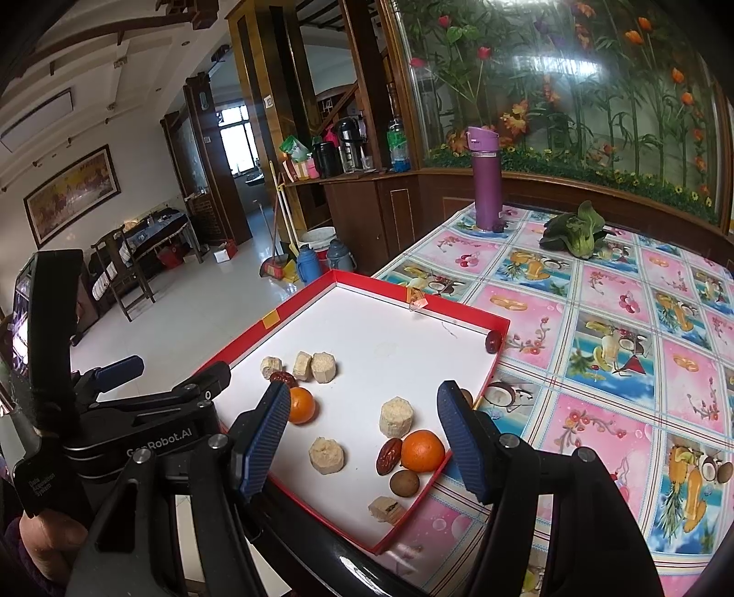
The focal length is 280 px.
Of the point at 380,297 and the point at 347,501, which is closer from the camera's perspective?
the point at 347,501

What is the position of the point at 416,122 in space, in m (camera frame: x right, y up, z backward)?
(0.284, 1.018, -1.269)

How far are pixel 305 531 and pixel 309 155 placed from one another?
1.945 meters

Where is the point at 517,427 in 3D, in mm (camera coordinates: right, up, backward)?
(135, -102, -207)

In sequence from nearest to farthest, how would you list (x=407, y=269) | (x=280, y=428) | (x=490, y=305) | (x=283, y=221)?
(x=280, y=428) → (x=490, y=305) → (x=407, y=269) → (x=283, y=221)

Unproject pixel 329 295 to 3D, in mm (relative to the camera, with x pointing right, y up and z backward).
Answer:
(-50, 22, -409)

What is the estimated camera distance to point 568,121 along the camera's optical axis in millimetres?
809

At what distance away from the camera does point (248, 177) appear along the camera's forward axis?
13.344ft

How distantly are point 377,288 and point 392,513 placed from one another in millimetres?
283

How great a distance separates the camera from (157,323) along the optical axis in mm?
2091

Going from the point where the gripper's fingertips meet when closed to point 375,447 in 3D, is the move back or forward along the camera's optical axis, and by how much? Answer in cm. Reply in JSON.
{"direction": "forward", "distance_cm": 8.6}

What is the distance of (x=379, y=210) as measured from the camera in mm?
1530

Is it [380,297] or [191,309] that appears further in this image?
[191,309]

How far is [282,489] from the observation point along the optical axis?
0.174 meters

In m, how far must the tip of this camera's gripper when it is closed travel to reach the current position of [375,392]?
0.141

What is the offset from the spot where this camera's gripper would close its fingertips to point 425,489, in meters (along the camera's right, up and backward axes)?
(0.040, -0.083, -0.031)

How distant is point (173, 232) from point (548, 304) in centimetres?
377.0

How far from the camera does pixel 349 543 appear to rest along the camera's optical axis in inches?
5.97

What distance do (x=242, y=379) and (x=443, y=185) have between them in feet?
4.592

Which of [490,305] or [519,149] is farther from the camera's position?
[519,149]

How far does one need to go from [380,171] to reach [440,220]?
1.442ft

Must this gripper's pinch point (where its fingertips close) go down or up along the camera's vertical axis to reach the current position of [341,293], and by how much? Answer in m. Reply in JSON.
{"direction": "up", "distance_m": 0.062}

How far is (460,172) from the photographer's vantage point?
4.040 ft

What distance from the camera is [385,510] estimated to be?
15.1 cm

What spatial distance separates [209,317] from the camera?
6.519 feet

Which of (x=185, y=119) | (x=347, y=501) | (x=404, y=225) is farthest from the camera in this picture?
(x=185, y=119)

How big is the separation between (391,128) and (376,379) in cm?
147.7
